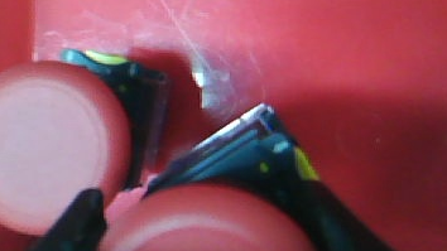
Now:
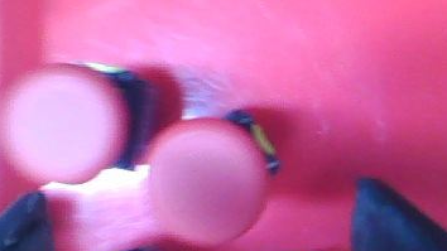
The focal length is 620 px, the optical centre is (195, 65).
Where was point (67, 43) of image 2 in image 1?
[60, 19]
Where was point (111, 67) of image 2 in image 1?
[114, 56]
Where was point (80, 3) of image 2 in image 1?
out of view
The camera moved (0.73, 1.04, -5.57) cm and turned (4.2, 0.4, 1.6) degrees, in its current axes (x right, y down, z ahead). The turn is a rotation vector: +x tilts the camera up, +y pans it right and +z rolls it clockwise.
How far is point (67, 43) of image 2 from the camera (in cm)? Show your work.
In image 1: (60, 19)
Lens distortion: small
Without the rotation = (60, 19) rotated by (-4.2, -0.4, -1.6) degrees = (55, 68)
Parallax in y = 68 - 43 = 25 px
Pixels from centre = 68 - 65 = 3 px
Depth = (focal length * move down - pixels from centre * move ahead) / parallax = (620 * 1.04 - 3 * (-5.57)) / 25 = (644.8 - (-16.71)) / 25 = 661.51 / 25 = 26.5 cm
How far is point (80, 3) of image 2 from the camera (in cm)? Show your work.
In image 1: out of view, so can't triangulate
Depth by eye ~ 26.6 cm
